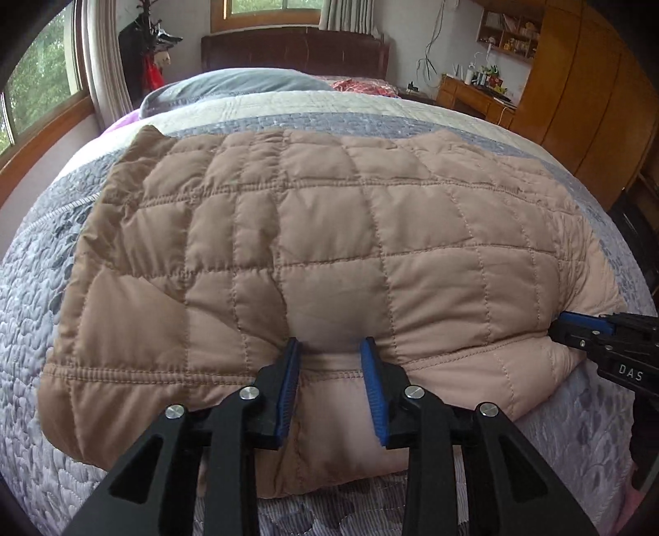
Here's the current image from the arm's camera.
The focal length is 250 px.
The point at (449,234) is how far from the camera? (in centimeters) 12.4cm.
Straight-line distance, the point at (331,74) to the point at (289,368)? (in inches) 102.7in.
